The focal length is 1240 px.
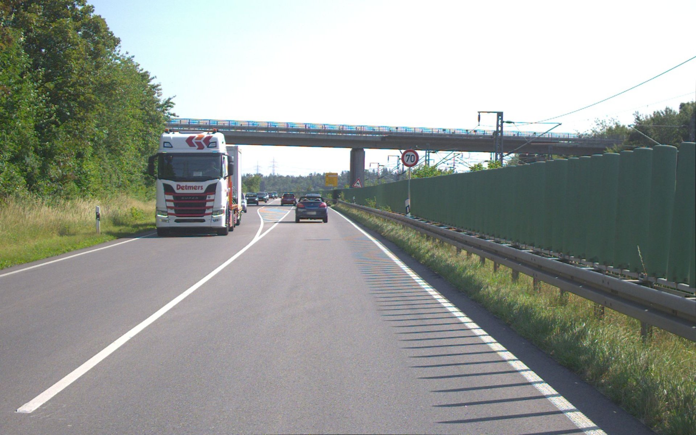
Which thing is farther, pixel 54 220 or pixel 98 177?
pixel 98 177

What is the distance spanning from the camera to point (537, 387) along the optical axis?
9.80 meters

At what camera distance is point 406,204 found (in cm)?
4880

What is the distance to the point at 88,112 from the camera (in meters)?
50.2

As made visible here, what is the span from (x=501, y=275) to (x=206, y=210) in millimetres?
24795

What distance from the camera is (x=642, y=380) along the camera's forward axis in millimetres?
9500

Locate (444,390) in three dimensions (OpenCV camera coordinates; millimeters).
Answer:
(762, 1367, 9617)

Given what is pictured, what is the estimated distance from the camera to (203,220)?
4412 centimetres

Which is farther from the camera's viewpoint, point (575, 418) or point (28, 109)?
point (28, 109)

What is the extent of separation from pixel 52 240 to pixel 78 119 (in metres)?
15.8

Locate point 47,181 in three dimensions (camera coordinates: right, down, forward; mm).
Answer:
(-11471, -1228, 47754)

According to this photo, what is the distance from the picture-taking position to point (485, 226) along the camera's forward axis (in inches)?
957

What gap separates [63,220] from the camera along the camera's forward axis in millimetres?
40216

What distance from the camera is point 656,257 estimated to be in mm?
11840

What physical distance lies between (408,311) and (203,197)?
1134 inches

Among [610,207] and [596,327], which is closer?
[596,327]

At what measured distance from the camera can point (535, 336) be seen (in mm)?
13179

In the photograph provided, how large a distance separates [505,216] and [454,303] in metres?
4.79

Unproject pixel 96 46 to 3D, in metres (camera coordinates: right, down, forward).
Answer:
(-9.86, -6.53, 49.04)

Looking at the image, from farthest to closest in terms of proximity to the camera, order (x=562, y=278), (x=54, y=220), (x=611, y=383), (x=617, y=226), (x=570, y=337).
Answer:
(x=54, y=220)
(x=562, y=278)
(x=617, y=226)
(x=570, y=337)
(x=611, y=383)

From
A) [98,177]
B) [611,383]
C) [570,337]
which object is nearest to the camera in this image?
[611,383]

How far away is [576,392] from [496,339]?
11.2 ft

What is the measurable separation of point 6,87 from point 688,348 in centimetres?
3288
